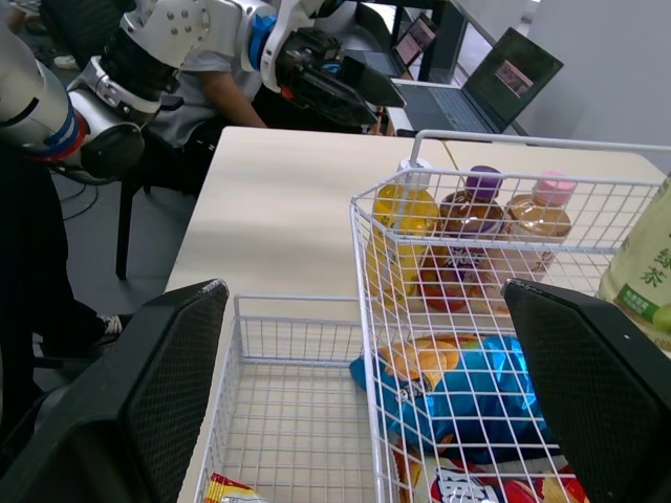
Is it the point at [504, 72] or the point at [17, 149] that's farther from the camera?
point at [504, 72]

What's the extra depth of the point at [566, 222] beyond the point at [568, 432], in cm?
29.7

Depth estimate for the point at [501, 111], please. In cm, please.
107.6

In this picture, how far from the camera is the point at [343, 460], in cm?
34.1

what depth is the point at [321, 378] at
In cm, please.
39.5

